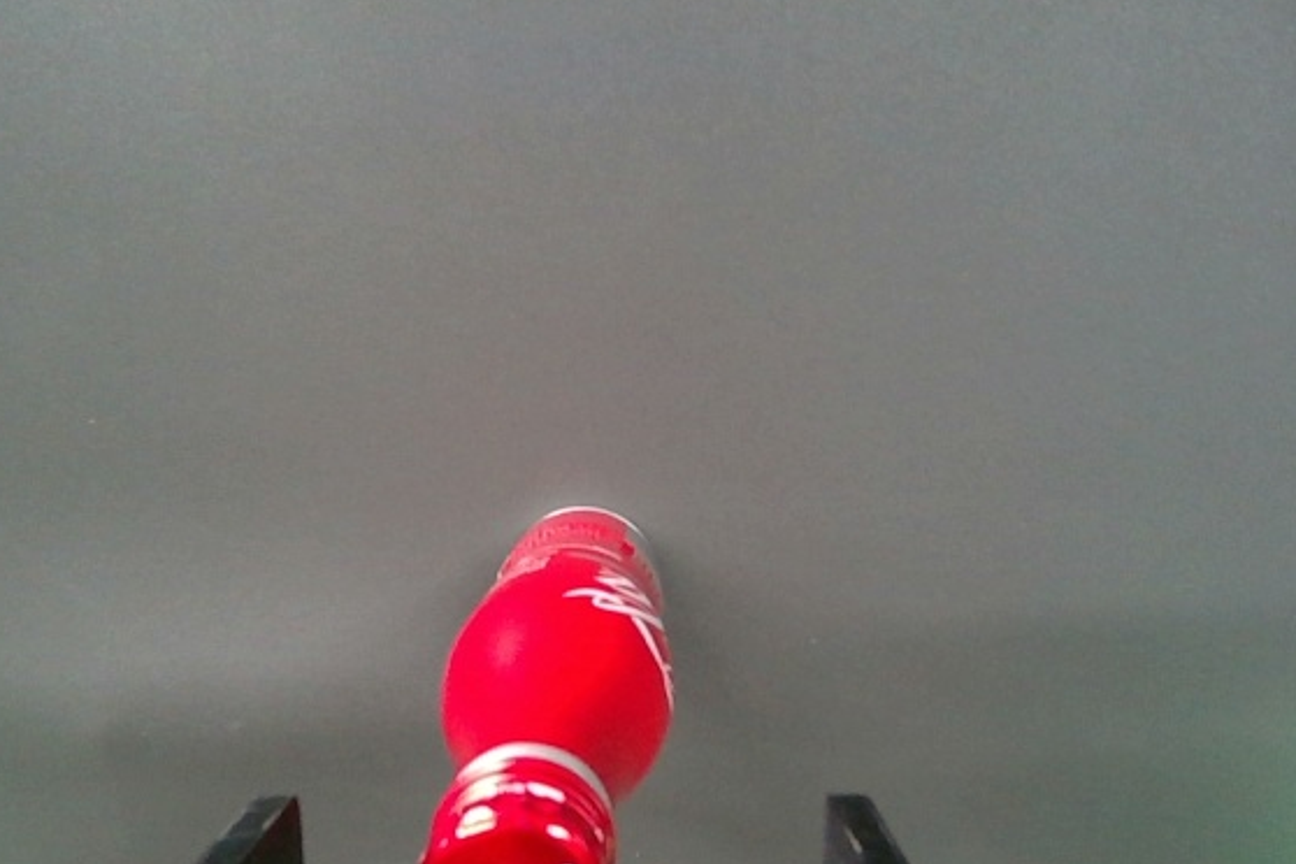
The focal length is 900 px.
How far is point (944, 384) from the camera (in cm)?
29.6
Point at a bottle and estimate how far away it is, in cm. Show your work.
Position in the image: (560, 660)
Endpoints: (445, 726), (656, 756)
Size in the image = sqrt((656 - 445)^2 + (756 - 726)^2) = 213 px
Real size: about 4.5 cm
Depth = focal length * real size / size in the image = 900 * 4.5 / 213 = 19.0 cm
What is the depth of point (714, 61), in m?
0.27
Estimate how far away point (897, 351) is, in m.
0.29
